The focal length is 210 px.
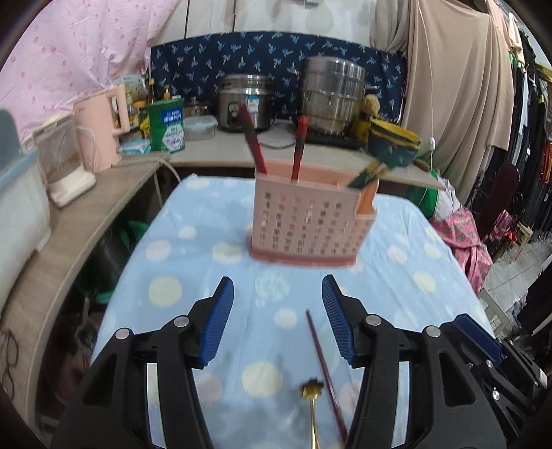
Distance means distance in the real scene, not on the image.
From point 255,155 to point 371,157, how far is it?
71.4 centimetres

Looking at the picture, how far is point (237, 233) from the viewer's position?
377 mm

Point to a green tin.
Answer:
(167, 126)

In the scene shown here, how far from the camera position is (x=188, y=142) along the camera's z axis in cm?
72.7

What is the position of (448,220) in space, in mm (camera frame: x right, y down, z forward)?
(802, -15, 753)

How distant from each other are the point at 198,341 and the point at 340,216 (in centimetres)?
25.0

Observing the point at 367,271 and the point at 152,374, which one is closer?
the point at 152,374

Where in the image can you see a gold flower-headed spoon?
(312, 408)

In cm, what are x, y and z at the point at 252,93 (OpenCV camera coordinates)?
(-9.7, -52.2, 73.3)

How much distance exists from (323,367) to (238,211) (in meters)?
0.326

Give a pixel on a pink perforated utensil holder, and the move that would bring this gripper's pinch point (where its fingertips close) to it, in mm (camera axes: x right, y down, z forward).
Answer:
(309, 221), offset (45, -38, 158)

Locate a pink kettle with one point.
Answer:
(101, 128)

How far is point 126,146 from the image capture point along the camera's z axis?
0.601 meters

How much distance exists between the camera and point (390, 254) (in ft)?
1.233

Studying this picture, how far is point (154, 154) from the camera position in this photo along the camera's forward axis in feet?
1.814

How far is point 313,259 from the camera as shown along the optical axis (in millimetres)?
333

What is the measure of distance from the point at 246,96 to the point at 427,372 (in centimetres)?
90.5

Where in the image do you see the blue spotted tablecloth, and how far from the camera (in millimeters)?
[193, 263], 312 millimeters

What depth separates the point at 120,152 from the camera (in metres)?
0.517

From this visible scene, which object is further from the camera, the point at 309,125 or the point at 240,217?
the point at 309,125

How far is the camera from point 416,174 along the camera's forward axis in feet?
2.340

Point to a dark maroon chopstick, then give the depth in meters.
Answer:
(325, 372), 0.203 meters

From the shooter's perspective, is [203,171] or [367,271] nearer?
[367,271]
